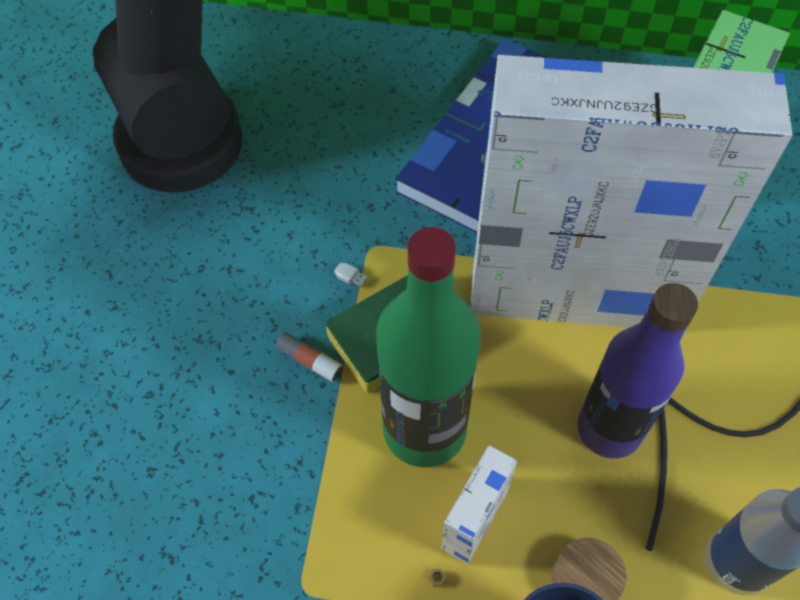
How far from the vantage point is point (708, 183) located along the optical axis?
66.6cm

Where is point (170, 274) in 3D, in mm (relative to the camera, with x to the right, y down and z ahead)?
(-229, -25, 904)

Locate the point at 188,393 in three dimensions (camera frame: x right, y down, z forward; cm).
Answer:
(-19.6, 8.7, 84.0)

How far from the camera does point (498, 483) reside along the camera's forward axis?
71.0cm

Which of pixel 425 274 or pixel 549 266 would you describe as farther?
pixel 549 266

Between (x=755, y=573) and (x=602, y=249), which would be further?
(x=602, y=249)

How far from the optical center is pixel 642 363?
2.181ft

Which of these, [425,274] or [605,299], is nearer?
[425,274]

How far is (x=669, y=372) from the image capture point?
0.67 m

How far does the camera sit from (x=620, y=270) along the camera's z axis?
2.562ft

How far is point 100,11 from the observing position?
1.09m

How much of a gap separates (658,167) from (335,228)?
0.37m

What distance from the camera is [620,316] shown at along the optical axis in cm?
85.0

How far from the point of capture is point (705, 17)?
1.07 metres

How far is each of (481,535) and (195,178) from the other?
46.4 cm

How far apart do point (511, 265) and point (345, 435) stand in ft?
0.70

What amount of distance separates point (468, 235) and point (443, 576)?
34.4cm

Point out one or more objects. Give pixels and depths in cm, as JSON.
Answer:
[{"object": "battery", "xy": [309, 356], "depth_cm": 83.7}, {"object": "cylinder", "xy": [591, 567], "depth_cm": 73.2}]
